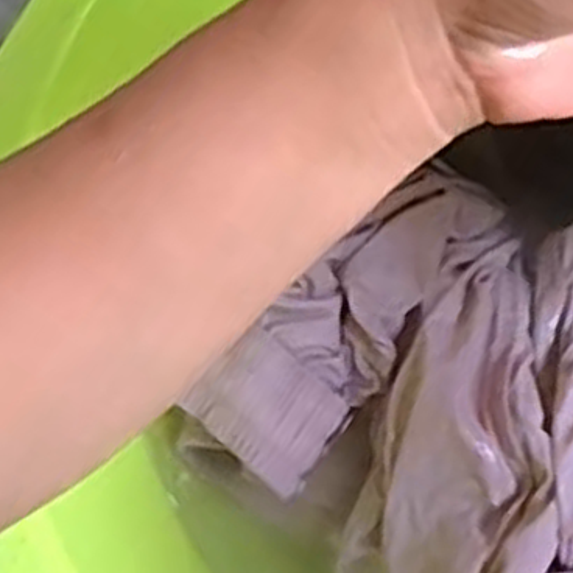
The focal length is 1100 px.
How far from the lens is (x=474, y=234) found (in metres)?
0.497

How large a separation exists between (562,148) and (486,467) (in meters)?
0.149

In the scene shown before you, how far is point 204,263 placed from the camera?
25.6cm

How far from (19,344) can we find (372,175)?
9.0 centimetres

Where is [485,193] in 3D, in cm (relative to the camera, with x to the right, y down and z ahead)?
(9.3, -4.4, 51.2)

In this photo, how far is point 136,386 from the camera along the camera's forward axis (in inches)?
10.98

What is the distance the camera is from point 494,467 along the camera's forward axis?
0.452 m

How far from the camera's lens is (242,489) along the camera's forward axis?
1.641ft

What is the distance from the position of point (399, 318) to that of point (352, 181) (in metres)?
0.227

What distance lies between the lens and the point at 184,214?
24.7cm

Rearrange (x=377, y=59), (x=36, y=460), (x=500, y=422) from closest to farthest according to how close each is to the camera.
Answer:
(x=377, y=59)
(x=36, y=460)
(x=500, y=422)

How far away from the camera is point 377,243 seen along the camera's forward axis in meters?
0.478

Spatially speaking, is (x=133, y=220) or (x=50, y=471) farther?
(x=50, y=471)

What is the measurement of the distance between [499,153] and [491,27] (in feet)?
0.896

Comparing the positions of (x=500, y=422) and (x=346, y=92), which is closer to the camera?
(x=346, y=92)

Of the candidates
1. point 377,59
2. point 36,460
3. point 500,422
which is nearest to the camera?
point 377,59

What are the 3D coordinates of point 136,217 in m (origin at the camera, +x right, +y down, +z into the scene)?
(-0.032, -0.015, 0.247)

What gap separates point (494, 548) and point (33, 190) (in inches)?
10.68

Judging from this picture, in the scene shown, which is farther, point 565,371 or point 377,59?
point 565,371

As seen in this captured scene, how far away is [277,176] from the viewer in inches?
9.71

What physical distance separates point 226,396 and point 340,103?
25.2 cm

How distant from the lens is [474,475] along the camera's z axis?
45.2 cm

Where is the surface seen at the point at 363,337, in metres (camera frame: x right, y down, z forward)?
(0.034, 0.022, 0.480)
